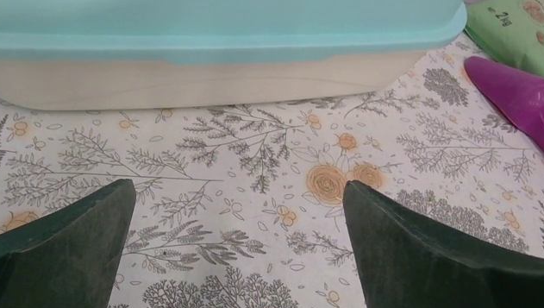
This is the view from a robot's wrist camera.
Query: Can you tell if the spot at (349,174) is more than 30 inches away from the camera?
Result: no
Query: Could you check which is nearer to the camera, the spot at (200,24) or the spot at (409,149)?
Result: spot at (200,24)
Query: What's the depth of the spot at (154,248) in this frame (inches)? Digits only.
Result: 9.9
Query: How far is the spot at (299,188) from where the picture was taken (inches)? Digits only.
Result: 12.3
